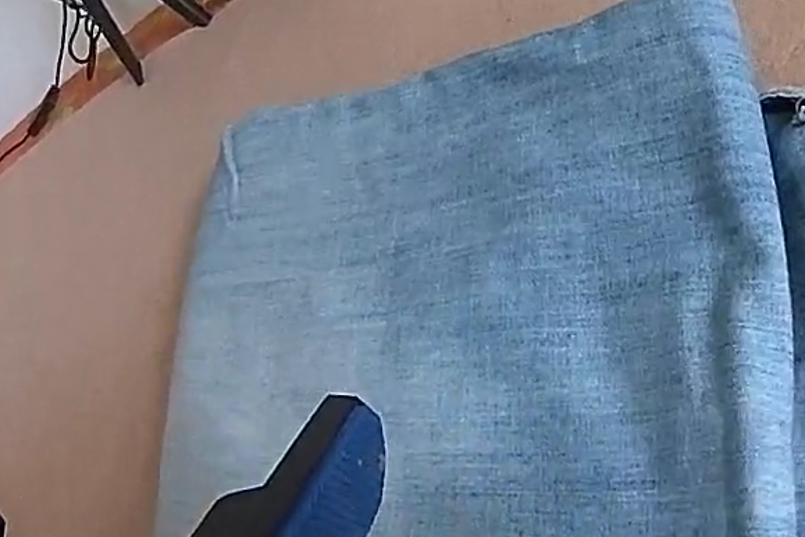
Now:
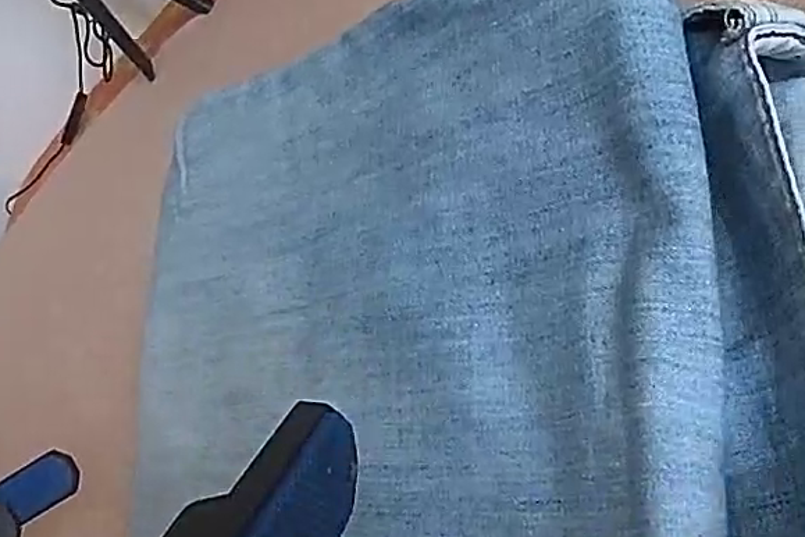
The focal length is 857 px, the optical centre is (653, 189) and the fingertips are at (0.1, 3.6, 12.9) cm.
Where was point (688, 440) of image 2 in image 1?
[775, 428]
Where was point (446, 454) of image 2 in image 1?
[543, 443]
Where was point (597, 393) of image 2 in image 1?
[694, 392]
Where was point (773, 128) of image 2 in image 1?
out of view
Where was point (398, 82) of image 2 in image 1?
[487, 123]
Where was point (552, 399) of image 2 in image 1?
[648, 399]
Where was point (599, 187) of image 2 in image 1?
[691, 230]
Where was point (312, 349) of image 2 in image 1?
[398, 350]
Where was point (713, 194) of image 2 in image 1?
[785, 242]
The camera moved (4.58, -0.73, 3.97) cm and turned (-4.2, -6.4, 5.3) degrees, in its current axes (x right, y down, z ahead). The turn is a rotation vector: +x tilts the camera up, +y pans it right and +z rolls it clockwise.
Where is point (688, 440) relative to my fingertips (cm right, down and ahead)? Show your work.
Match in image 1: (775, 428)
Lens distortion: small
With the camera's turn undone = (775, 428) rotated by (4.2, 6.4, -5.3) degrees = (891, 350)
Parallax in x = 891 − 688 = 203 px
Pixels from centre = 891 − 653 = 238 px
Depth = (focal length × move right − pixels from centre × move ahead) / parallax = (857 × 4.58 − 238 × 3.97) / 203 = (3925.06 − 944.86) / 203 = 2980.2 / 203 = 14.7 cm
Right of the camera = (x − centre x) × depth / focal length = (688 − 653) × 14.7 / 857 = 0.6 cm
Down from the camera = (y − centre y) × depth / focal length = (440 − 189) × 14.7 / 857 = 4.3 cm
Offset = (right, down, depth) − fingertips = (0.6, 4.3, 14.7) − (0.1, 3.6, 12.9) = (0.5, 0.7, 1.8) cm
Between the fingers? no
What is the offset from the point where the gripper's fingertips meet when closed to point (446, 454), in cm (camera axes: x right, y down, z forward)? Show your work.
Match in image 1: (543, 443)
Lens distortion: significant, but it mostly cancels in the depth
With the camera's turn undone = (543, 443) rotated by (4.2, 6.4, -5.3) degrees = (661, 379)
Parallax in x = 661 − 446 = 215 px
Pixels from centre = 661 − 653 = 8 px
Depth = (focal length × move right − pixels from centre × move ahead) / parallax = (857 × 4.58 − 8 × 3.97) / 215 = (3925.06 − 31.76) / 215 = 3893.3 / 215 = 18.1 cm
Right of the camera ≈ -4.6 cm
Down from the camera ≈ 5.9 cm
Offset = (right, down, depth) − fingertips = (-4.6, 5.9, 18.1) − (0.1, 3.6, 12.9) = (-4.7, 2.3, 5.2) cm
Between the fingers? no
